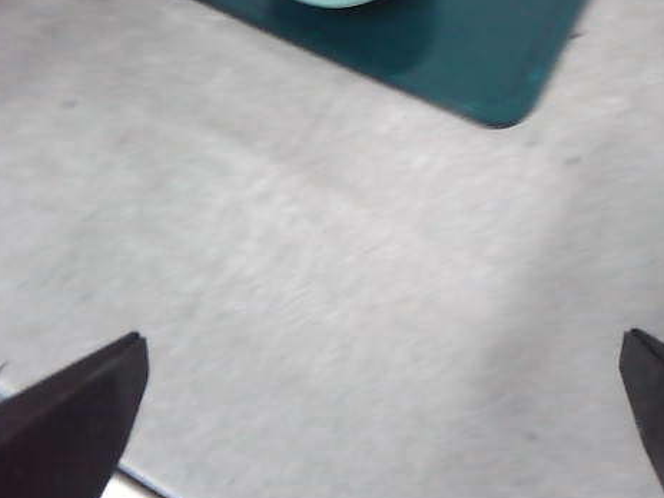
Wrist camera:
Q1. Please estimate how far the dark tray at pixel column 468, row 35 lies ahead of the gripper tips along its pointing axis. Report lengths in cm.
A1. The approach-axis offset between the TCP and the dark tray at pixel column 468, row 35 is 30.2 centimeters.

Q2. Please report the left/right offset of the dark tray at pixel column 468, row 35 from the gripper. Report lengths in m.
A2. To be in line with the dark tray at pixel column 468, row 35, the fingertips should slide 0.052 meters to the right.

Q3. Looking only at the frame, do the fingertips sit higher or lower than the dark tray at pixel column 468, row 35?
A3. In the frame, the fingertips appear lower than the dark tray at pixel column 468, row 35.

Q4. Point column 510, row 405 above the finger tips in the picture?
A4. No.

